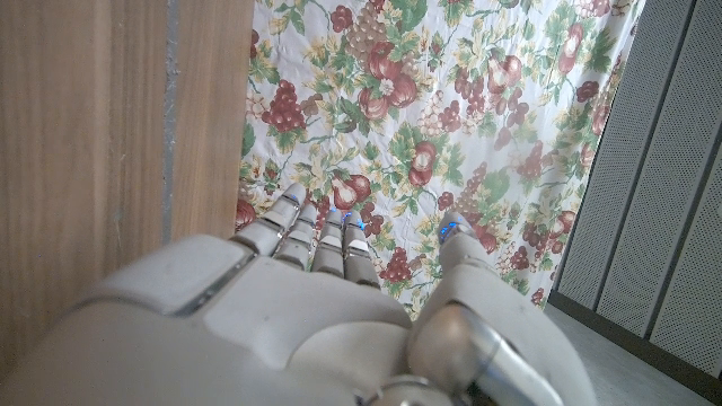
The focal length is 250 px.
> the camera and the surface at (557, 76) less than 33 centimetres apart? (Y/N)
N
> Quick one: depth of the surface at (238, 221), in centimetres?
~53.1 centimetres
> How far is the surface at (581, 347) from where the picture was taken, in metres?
~1.027 metres
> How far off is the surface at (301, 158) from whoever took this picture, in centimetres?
~52.9 centimetres
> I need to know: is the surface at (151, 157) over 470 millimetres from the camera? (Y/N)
N
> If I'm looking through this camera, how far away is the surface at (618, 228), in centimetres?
~113.3 centimetres
